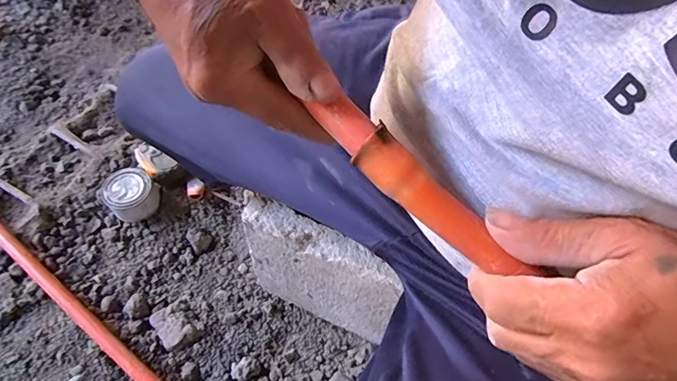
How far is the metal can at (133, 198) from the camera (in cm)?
66.6
